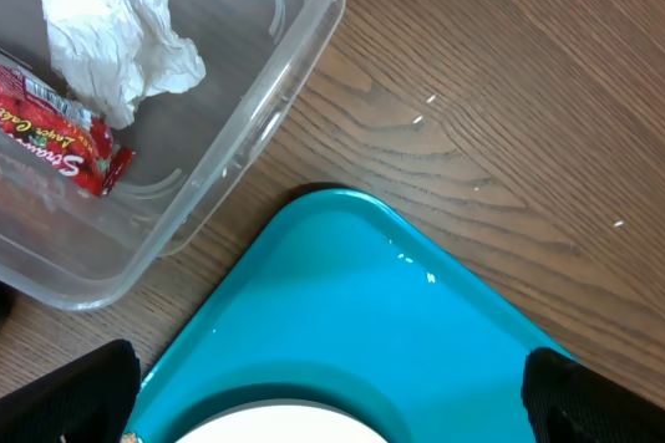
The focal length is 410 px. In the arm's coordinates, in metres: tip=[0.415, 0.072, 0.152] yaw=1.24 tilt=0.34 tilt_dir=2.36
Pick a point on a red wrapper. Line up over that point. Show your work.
Red wrapper: pixel (28, 113)
Going straight down, the gripper lands at: (292, 238)
Error right in the picture ≈ -0.125 m
Error up in the picture ≈ 0.068 m
Picture right, in the arm's axes = (cos(yaw), sin(yaw)) = (cos(1.24), sin(1.24)) = (0.325, 0.946)
Picture up, in the arm's axes = (-sin(yaw), cos(yaw)) = (-0.946, 0.325)
Move = error right × picture right + error up × picture up = -0.125 × (0.325, 0.946) + 0.068 × (-0.946, 0.325) = (-0.105, -0.096) m
Target = tip + move = (0.415, 0.072) + (-0.105, -0.096) = (0.310, -0.024) m
Length of the move = √((-0.105)² + (-0.096)²) = 0.142 m
Lined up to begin with (within 0.02 m)? 0.142 ≥ 0.02, so no
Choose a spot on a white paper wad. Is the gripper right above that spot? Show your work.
White paper wad: pixel (120, 51)
Going straight down, the gripper lands at: (292, 238)
Error right in the picture ≈ -0.077 m
Error up in the picture ≈ 0.094 m
Picture right, in the arm's axes = (cos(yaw), sin(yaw)) = (cos(1.24), sin(1.24)) = (0.325, 0.946)
Picture up, in the arm's axes = (-sin(yaw), cos(yaw)) = (-0.946, 0.325)
Move = error right × picture right + error up × picture up = -0.077 × (0.325, 0.946) + 0.094 × (-0.946, 0.325) = (-0.114, -0.042) m
Target = tip + move = (0.415, 0.072) + (-0.114, -0.042) = (0.301, 0.030) m
Length of the move = √((-0.114)² + (-0.042)²) = 0.121 m
Lined up (within 0.02 m)? 0.121 ≥ 0.02, so no
